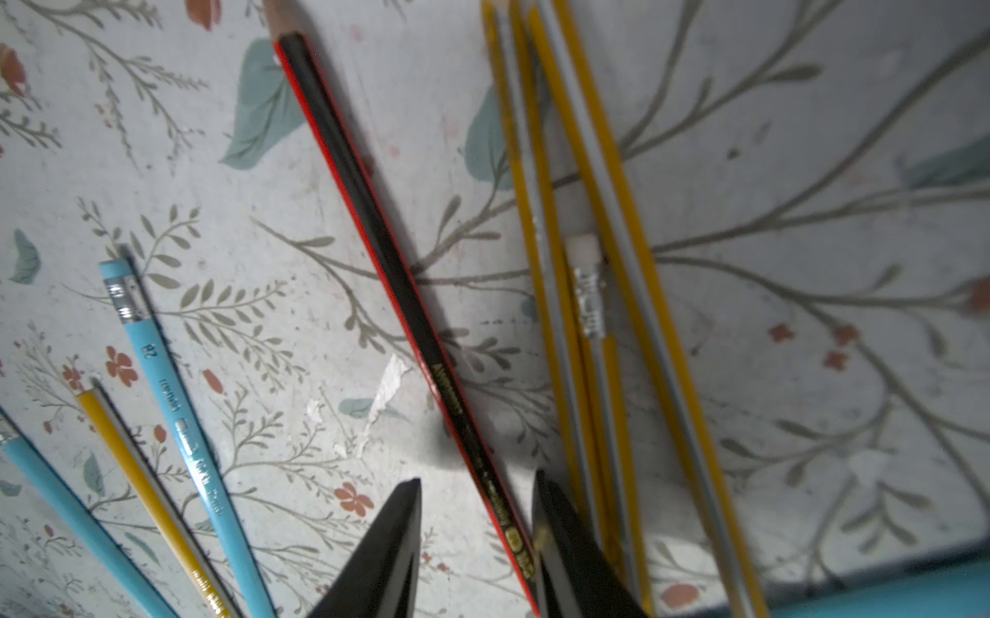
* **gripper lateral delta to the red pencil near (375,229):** Left: 2.5 centimeters
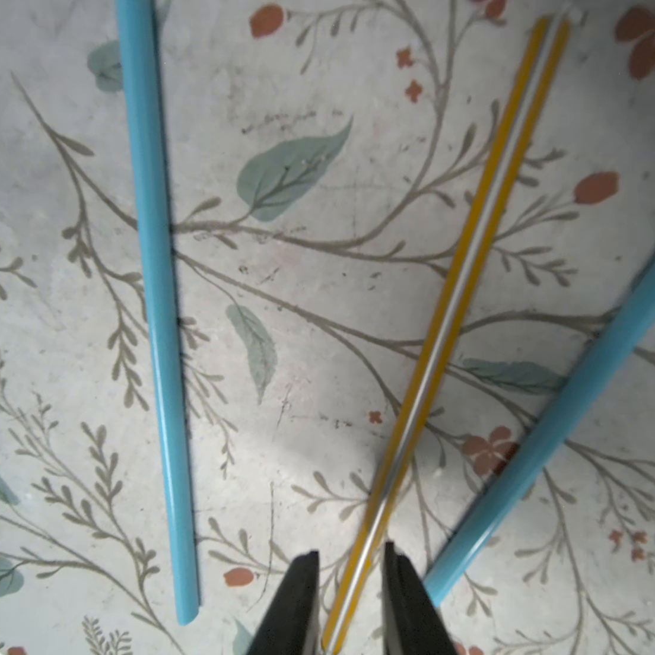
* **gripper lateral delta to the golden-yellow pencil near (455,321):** Right: 2.5 centimeters
